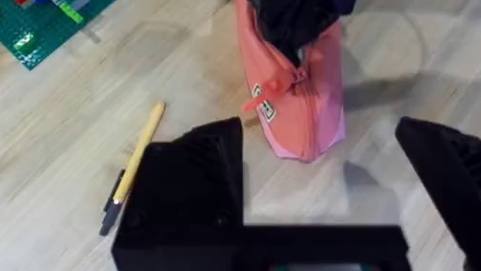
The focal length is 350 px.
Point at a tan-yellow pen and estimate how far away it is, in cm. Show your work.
Position in the image: (115, 202)
Edge pixels: (101, 235), (160, 103)
Span in pixels = √((160 - 101)² + (235 - 103)²) = 145 px
Real span ≈ 14.2 cm
Distance = focal length × real span / span in pixels = 350 × 14.2 / 145 = 34.3 cm
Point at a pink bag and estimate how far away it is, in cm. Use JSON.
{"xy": [295, 100], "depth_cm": 29.7}
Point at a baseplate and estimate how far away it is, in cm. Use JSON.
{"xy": [38, 23], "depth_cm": 43.0}
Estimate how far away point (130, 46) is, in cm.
41.9
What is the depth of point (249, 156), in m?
0.36
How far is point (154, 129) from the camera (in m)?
0.38
